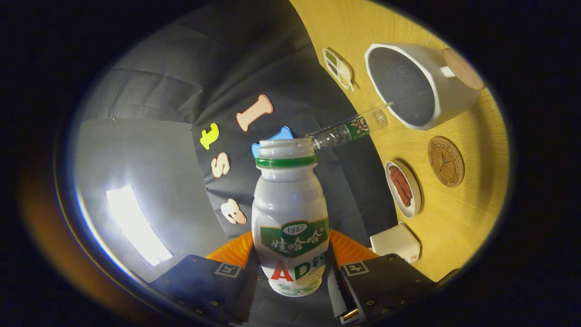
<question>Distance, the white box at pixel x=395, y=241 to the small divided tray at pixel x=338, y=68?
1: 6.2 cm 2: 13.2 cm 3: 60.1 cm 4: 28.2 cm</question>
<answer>3</answer>
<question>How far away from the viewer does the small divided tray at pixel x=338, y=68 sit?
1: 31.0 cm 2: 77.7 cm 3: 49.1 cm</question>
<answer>1</answer>
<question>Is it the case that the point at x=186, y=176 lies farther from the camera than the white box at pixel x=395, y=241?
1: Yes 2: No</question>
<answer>1</answer>
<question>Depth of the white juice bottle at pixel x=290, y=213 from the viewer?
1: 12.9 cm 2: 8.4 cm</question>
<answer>2</answer>
